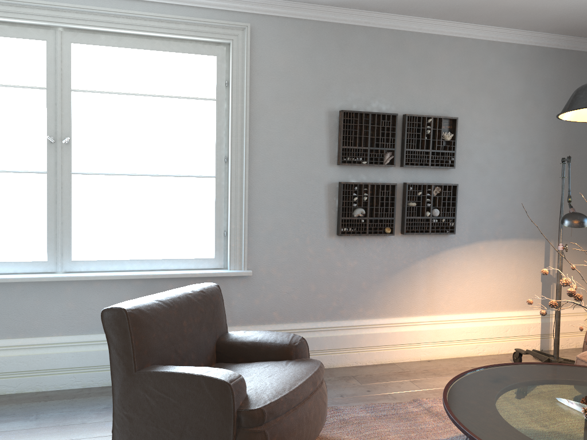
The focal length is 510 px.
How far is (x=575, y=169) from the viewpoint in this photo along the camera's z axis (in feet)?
14.9

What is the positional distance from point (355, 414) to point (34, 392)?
2.11 metres

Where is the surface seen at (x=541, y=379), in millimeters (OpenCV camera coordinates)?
(1164, 765, 2387)

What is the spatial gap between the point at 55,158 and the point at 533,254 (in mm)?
3913

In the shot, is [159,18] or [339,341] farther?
[339,341]

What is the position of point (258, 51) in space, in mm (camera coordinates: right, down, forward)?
(-254, -1206, 3717)

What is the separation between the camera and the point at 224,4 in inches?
142

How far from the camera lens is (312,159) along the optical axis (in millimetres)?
3868

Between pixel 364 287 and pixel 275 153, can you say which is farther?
pixel 364 287

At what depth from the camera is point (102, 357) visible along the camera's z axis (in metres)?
3.48

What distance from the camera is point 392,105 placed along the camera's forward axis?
403 cm

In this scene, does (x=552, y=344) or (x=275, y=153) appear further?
(x=552, y=344)

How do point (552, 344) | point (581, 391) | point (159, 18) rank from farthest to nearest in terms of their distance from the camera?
point (552, 344) > point (159, 18) > point (581, 391)

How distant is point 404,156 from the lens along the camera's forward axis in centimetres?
401

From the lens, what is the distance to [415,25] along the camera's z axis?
4015 millimetres

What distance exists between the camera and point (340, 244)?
3957mm

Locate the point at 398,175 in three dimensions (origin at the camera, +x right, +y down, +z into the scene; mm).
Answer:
(842, -334, 4068)

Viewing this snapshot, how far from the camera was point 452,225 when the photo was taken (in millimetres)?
4160

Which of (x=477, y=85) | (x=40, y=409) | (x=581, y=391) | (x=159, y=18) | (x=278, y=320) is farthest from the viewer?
(x=477, y=85)

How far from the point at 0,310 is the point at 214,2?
8.34ft

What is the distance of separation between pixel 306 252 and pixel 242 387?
1.78 m

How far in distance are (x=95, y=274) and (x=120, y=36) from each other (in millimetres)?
1646

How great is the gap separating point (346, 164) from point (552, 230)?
2.06 m
